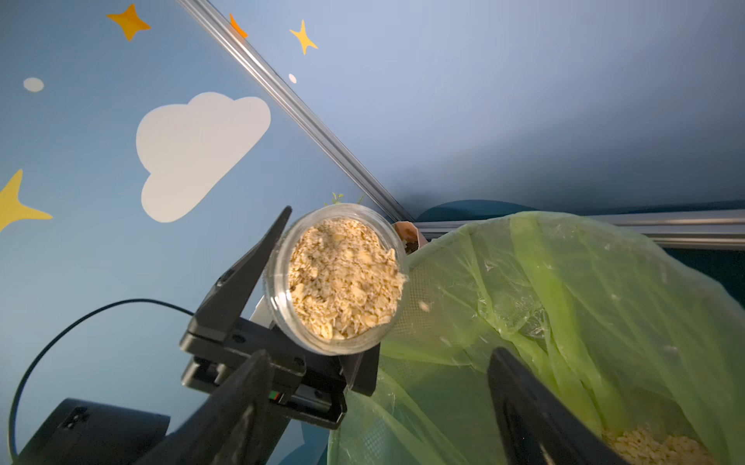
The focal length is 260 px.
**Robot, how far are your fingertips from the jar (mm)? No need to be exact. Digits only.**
55

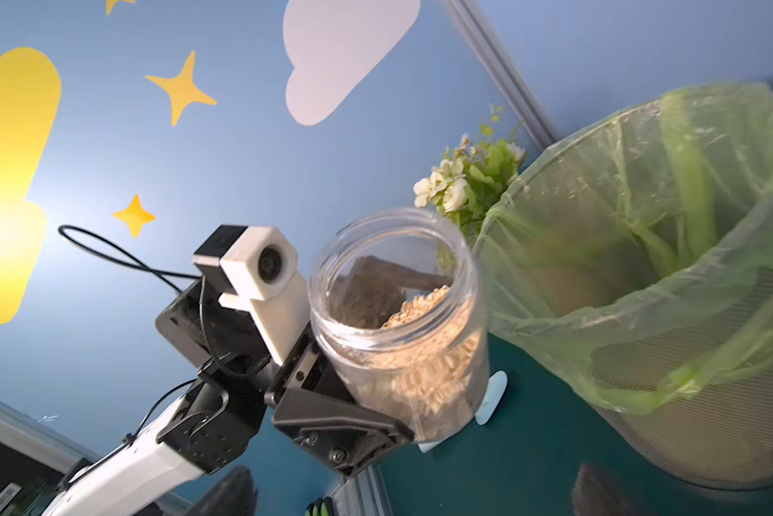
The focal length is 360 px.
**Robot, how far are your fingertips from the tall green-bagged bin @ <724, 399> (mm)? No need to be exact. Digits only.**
306

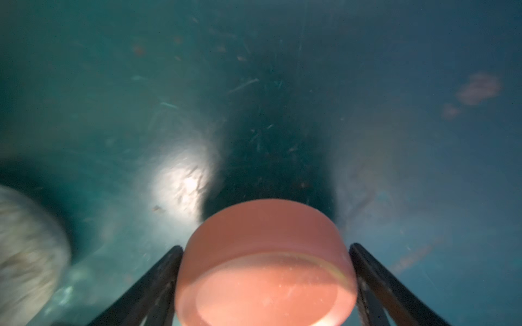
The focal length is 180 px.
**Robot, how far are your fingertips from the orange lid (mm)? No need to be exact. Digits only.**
26

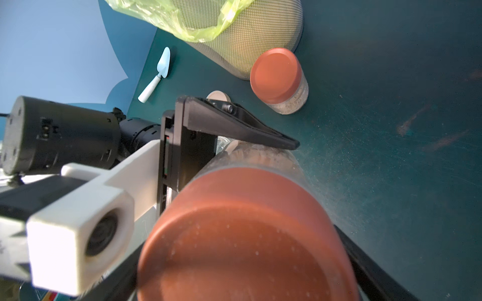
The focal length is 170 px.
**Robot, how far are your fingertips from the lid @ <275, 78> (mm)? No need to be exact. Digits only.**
228

